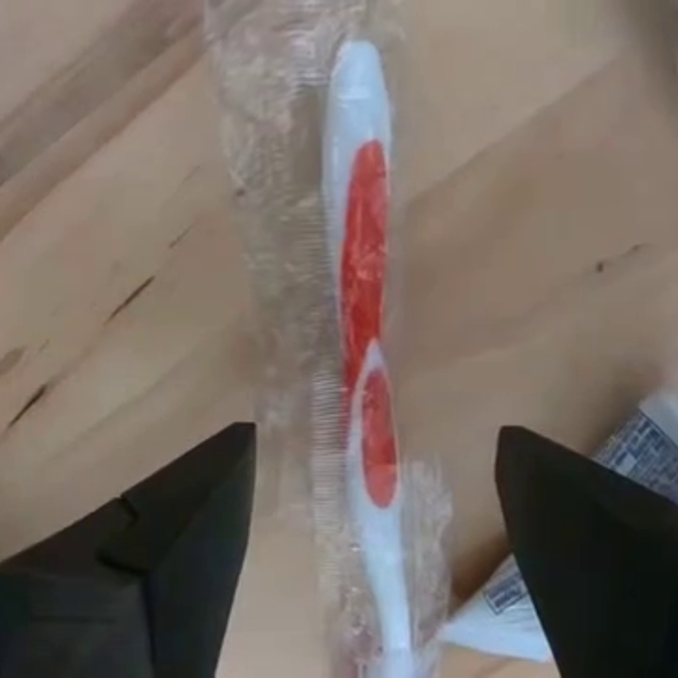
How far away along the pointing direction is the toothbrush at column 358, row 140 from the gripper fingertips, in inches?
0.6 in
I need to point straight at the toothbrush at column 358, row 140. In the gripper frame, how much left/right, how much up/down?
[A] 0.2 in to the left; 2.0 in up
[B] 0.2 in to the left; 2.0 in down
A
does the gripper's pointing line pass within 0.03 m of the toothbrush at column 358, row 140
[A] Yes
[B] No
B
